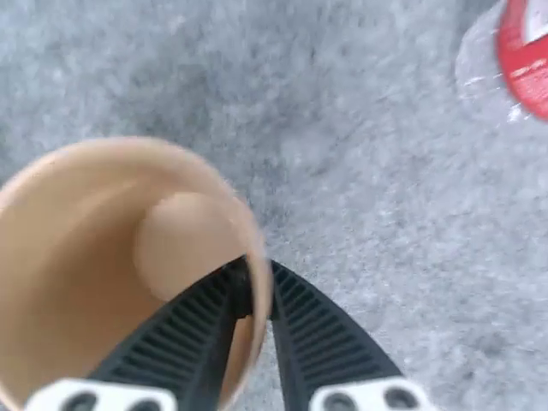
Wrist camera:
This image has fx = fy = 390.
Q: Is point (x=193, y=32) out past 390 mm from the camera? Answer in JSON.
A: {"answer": false}
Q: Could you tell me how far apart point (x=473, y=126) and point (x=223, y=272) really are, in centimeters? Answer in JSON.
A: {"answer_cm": 13.9}
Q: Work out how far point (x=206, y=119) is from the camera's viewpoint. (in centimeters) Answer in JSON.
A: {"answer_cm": 17.7}
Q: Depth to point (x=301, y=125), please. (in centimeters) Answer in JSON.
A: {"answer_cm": 17.9}
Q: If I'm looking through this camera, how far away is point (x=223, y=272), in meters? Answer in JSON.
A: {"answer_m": 0.119}
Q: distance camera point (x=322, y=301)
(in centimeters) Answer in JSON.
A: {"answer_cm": 10.6}
